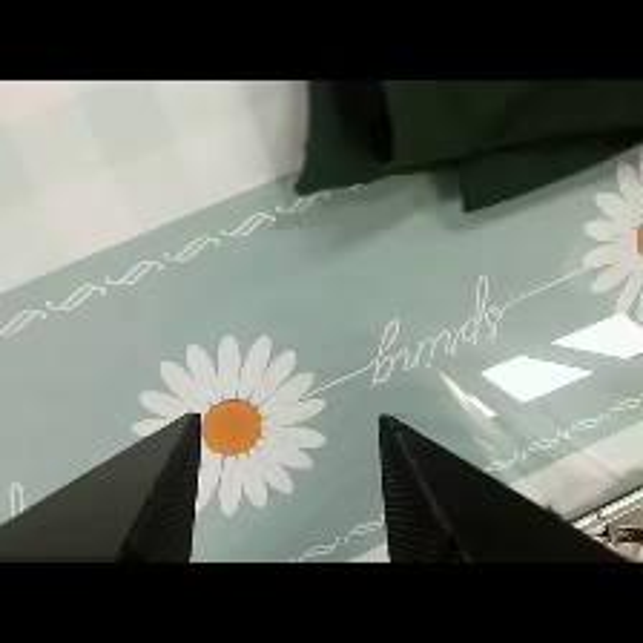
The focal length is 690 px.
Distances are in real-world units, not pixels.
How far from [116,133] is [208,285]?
96 mm

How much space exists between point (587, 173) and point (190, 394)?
11.23 inches

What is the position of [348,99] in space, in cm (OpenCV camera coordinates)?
(2.7, -12.8, 37.7)

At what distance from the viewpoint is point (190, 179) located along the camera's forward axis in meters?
0.379

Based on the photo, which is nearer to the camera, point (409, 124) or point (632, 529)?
point (409, 124)

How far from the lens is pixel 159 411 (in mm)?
414

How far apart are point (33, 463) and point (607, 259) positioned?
15.24 inches

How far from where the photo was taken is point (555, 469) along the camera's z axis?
19.76 inches

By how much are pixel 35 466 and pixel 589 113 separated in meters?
0.391

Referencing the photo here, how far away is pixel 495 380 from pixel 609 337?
0.089m

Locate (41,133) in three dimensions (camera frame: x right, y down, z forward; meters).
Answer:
(-0.132, -0.102, 0.354)

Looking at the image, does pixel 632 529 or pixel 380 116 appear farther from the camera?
pixel 632 529

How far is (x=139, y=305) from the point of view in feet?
1.285

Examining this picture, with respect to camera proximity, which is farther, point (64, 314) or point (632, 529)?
point (632, 529)

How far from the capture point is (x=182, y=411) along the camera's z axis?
41.8 centimetres

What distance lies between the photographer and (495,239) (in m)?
0.436

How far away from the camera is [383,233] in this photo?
416mm

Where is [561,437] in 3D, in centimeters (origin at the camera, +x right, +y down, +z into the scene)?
(18.8, 7.5, 49.4)

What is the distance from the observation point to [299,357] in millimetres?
427

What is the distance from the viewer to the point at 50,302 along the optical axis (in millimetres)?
379

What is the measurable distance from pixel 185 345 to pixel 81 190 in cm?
10.4
